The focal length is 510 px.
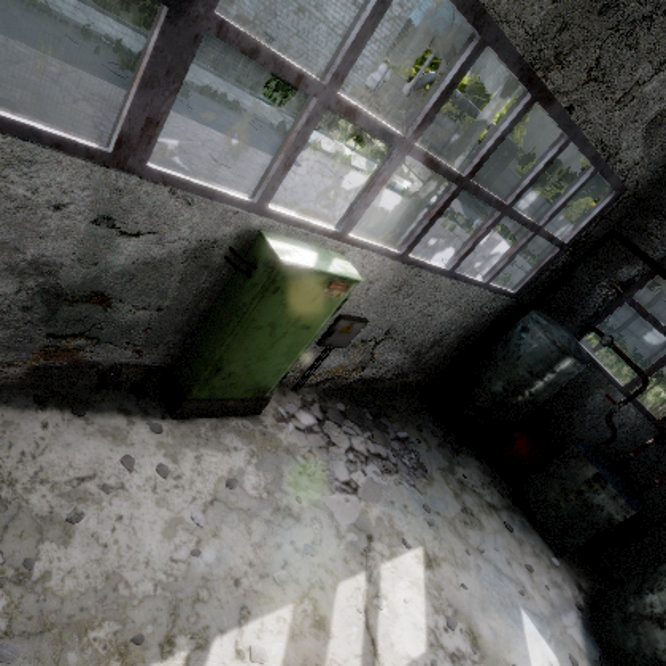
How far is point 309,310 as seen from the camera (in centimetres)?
593

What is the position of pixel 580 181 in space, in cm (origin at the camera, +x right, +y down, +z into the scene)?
(374, -223, 823)

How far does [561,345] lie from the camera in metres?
9.19

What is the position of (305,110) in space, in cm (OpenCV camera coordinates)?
(-25, -193, 471)

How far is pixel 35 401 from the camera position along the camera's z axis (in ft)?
16.5

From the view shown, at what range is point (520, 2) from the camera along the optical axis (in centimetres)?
503

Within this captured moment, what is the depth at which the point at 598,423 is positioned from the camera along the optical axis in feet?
32.5

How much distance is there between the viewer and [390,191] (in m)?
26.7

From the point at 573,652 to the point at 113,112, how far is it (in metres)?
14.2

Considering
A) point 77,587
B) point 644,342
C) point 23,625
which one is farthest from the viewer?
point 644,342

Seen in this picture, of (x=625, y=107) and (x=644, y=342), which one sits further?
(x=644, y=342)

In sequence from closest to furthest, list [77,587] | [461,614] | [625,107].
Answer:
[77,587]
[461,614]
[625,107]

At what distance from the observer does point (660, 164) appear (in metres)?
9.09

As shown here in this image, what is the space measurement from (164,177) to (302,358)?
3.78 m

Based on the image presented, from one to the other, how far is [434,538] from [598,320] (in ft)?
18.3

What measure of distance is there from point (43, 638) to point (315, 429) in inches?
180

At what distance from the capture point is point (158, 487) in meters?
5.16

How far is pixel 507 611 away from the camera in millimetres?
7161

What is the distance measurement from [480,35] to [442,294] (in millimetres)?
3974

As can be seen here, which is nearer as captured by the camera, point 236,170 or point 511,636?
point 511,636

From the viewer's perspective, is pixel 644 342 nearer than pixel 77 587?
No

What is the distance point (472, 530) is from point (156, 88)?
7.55m

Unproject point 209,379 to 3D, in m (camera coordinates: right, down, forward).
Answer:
(-1.46, 0.57, 5.85)
